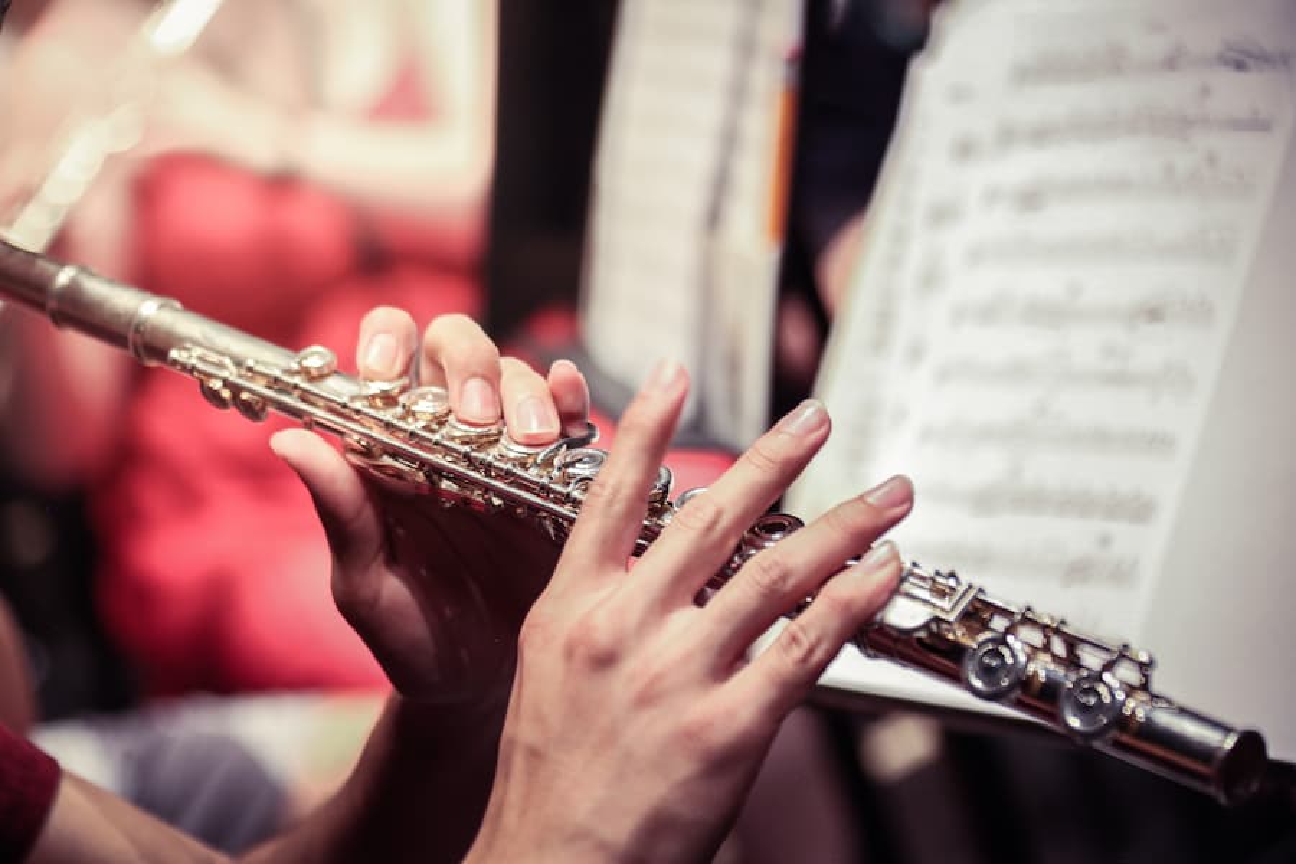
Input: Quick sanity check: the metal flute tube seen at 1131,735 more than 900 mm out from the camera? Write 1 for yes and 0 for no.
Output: 0
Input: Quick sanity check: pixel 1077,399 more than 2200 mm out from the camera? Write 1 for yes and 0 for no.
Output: 0
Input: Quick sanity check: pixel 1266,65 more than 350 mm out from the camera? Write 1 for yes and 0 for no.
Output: 1
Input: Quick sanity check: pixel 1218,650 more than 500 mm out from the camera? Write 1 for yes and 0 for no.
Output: 1
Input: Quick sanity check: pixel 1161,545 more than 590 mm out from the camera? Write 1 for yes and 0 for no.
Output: 1
